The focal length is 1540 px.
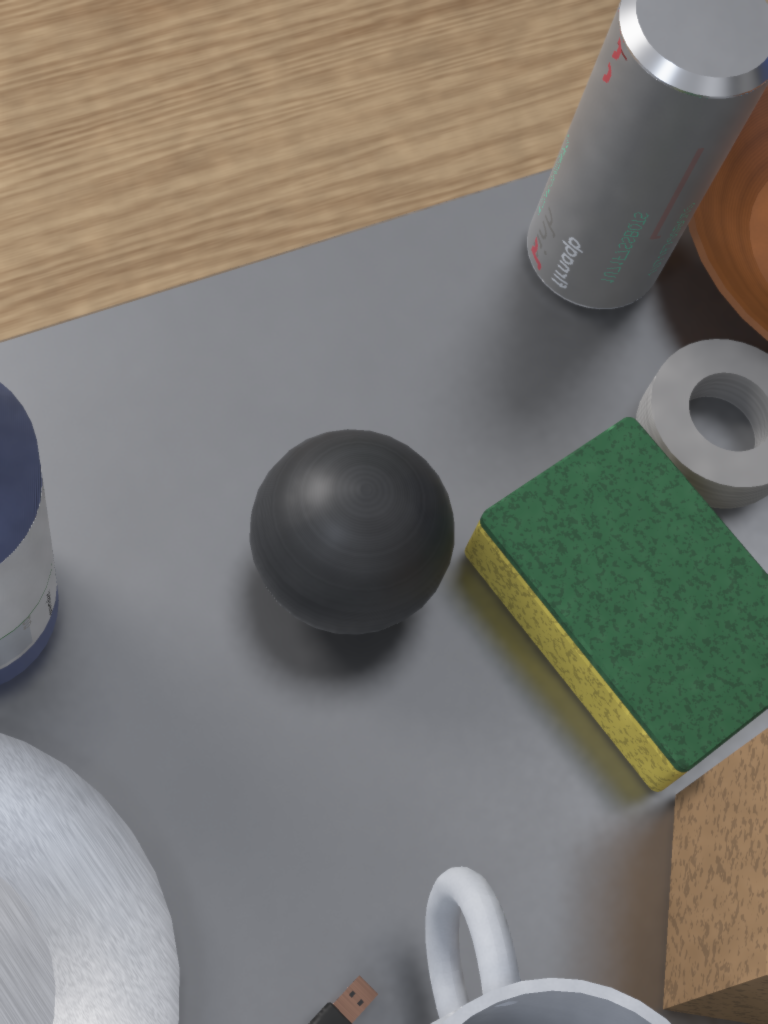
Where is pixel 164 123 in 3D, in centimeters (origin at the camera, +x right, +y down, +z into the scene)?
(-24.3, -42.9, 169.9)

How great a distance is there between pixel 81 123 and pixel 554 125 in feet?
1.760

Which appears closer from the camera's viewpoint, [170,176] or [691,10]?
[691,10]

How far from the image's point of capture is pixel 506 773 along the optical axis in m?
0.510

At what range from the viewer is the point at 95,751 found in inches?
19.42

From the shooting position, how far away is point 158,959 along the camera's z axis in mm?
456

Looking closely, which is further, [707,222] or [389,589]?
[707,222]

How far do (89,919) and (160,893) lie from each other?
23 millimetres

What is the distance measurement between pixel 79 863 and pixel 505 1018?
0.446 ft

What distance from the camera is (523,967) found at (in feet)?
1.593

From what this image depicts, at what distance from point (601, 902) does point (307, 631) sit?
13.1 cm

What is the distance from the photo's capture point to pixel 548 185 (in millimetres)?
561

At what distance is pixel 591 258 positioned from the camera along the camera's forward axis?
21.87 inches

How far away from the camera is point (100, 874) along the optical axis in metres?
0.466

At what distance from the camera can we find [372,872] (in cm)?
49.1

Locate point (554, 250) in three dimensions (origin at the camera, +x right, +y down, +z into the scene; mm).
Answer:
(63, -96, 567)

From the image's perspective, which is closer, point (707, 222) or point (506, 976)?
point (506, 976)
